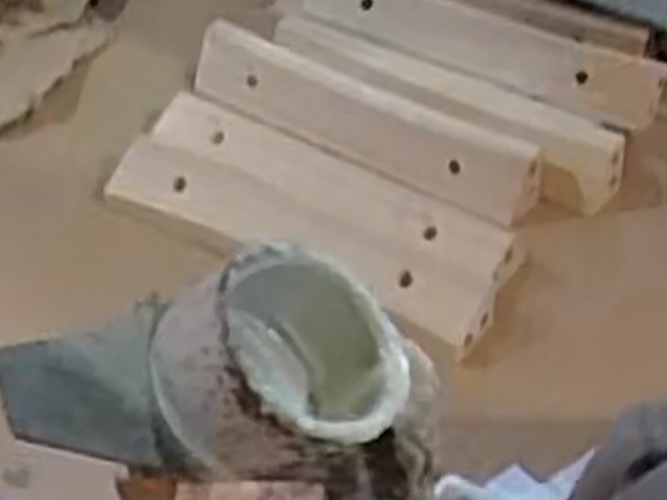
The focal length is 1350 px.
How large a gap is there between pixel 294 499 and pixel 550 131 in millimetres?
397

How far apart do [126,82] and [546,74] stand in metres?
0.28

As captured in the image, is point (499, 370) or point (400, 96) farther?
point (400, 96)

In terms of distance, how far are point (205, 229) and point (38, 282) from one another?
0.10 m

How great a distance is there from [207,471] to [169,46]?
500mm

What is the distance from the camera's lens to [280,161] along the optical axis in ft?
2.69

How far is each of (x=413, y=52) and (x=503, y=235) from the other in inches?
6.06

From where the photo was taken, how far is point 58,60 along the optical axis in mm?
939

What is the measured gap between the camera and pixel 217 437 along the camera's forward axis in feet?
1.57

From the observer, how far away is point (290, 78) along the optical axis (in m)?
0.86

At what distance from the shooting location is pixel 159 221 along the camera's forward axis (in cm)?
80.2

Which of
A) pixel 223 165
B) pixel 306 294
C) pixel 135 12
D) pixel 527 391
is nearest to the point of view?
pixel 306 294

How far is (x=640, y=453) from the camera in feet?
1.15

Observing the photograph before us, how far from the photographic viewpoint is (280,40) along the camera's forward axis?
0.90m

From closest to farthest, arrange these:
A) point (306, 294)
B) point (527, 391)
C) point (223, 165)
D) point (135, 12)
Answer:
point (306, 294)
point (527, 391)
point (223, 165)
point (135, 12)

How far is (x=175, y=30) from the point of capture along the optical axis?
94.8 cm

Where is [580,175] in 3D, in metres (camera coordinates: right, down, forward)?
(0.146, -0.044, 0.809)

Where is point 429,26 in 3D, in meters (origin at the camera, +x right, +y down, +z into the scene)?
(0.062, -0.144, 0.881)

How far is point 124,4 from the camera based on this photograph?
38.67 inches

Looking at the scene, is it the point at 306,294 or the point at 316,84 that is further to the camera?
the point at 316,84

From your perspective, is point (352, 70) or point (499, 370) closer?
point (499, 370)

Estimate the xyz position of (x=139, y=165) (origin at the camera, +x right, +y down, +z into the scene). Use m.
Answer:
(-0.117, -0.051, 0.816)

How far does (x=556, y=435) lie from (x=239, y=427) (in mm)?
275
